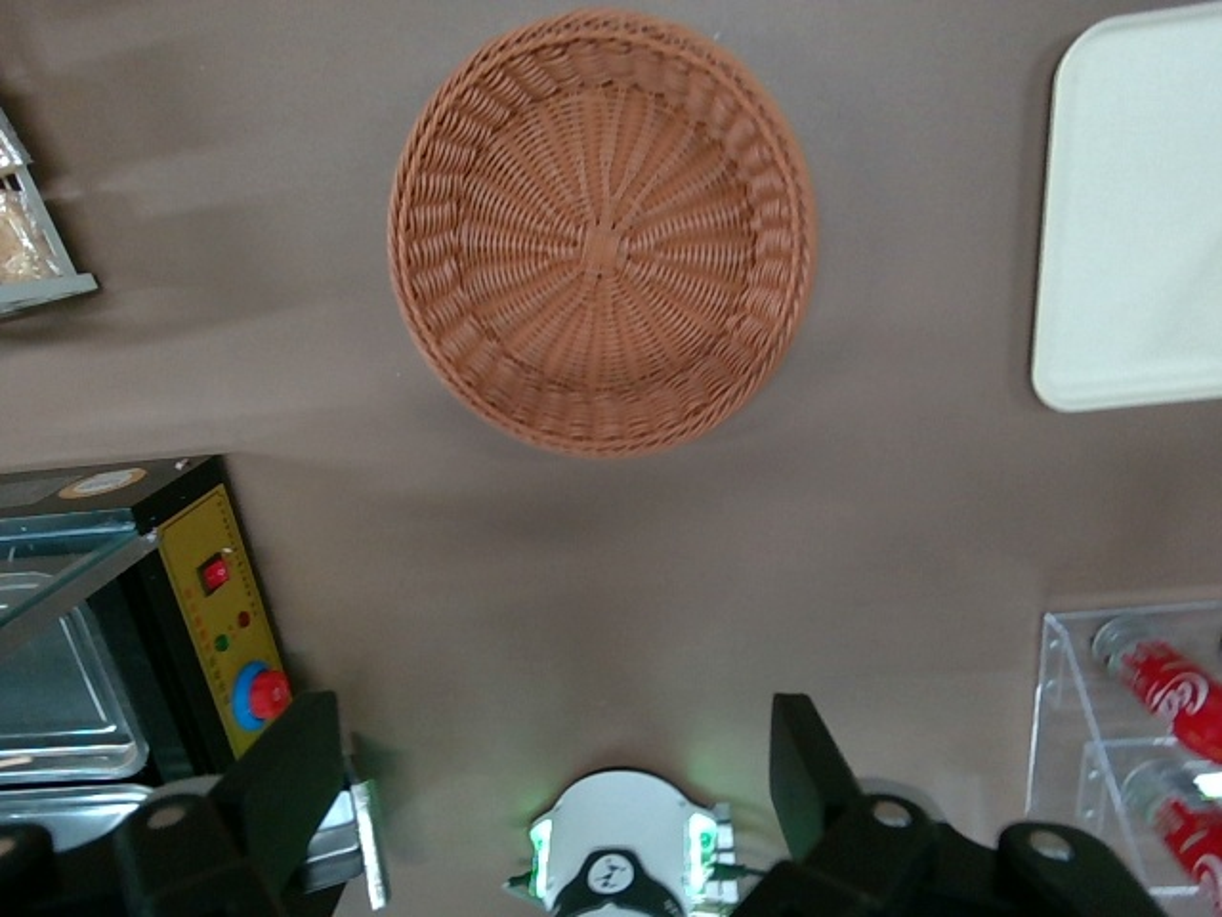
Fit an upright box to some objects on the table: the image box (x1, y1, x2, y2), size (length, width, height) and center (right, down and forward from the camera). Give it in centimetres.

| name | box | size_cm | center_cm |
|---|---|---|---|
| round wicker basket | [390, 10, 815, 457] | [28.4, 27.9, 5.7] | [-0.6, -14.8, 53.0] |

